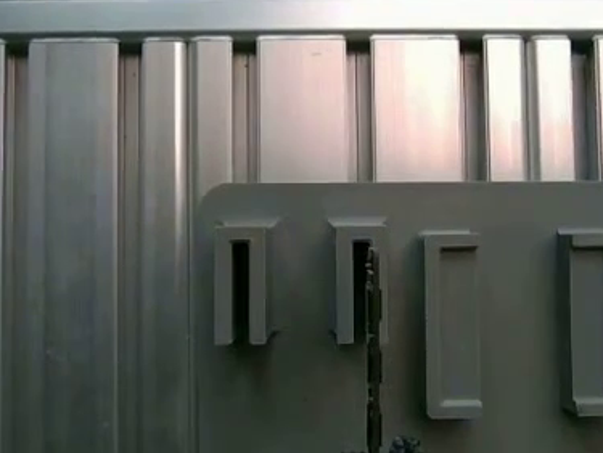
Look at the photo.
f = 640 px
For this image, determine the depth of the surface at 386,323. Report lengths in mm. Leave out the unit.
191
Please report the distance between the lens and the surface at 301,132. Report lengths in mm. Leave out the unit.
217
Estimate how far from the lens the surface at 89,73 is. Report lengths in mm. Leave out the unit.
218
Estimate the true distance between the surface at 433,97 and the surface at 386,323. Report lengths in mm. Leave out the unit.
80
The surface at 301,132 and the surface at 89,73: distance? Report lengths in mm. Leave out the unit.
75
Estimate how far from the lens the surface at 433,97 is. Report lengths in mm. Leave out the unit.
216
